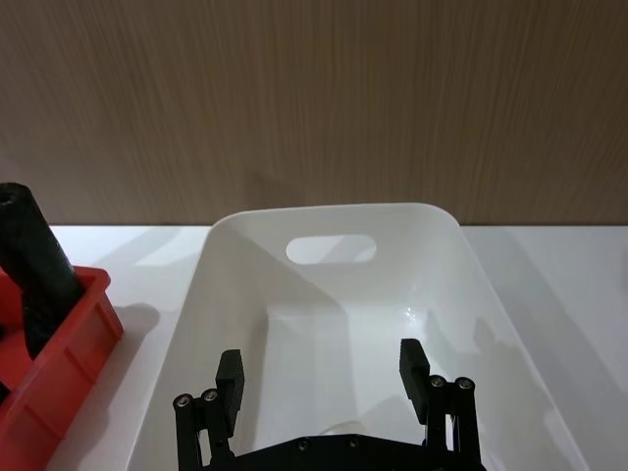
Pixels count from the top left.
Find the distance between the point at x=615, y=231 and the white box at pixel x=245, y=255.
417 mm

Find the distance between the point at x=554, y=447 and the point at x=212, y=51.
399 mm

Find the distance between the point at x=173, y=313 and the point at x=609, y=171.
483 mm

Find the distance between the point at x=380, y=398 and the point at x=160, y=170.
354 mm

The white box at pixel x=245, y=255 closer than the point at x=160, y=170?
Yes

If I'm looking through this camera, how far away is the point at x=212, y=51?
374 mm

depth from camera for the point at x=554, y=447
170 mm

